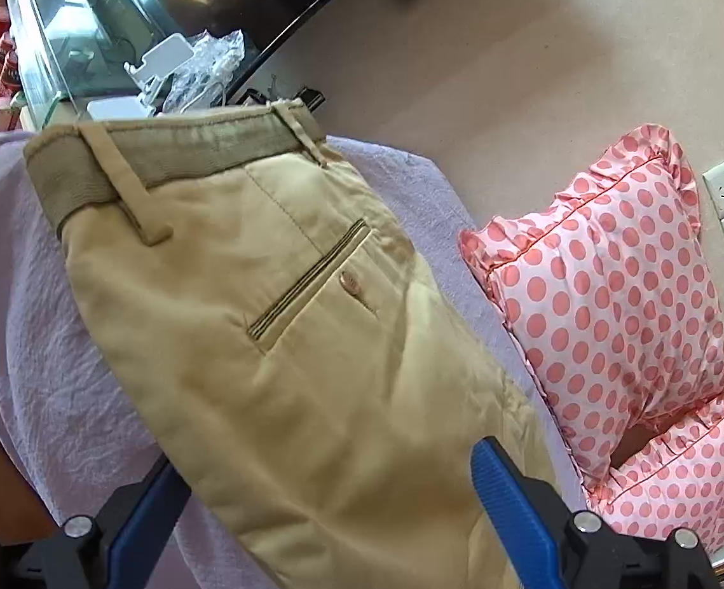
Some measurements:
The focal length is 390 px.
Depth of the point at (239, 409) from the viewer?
Somewhere near 9.4 cm.
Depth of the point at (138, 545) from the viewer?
Somewhere near 6.1 cm.
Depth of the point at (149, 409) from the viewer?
Somewhere near 7.9 cm.
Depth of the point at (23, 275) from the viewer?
Somewhere near 10.3 cm.
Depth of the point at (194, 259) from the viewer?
Somewhere near 11.2 cm.
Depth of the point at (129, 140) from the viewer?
Somewhere near 11.0 cm.
